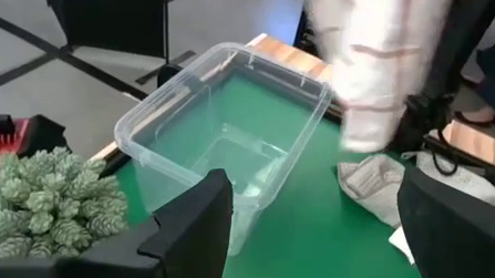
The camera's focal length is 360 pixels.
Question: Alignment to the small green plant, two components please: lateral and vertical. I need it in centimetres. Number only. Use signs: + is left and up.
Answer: 21.8, -11.8

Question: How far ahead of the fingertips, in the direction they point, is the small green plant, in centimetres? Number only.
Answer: 16.7

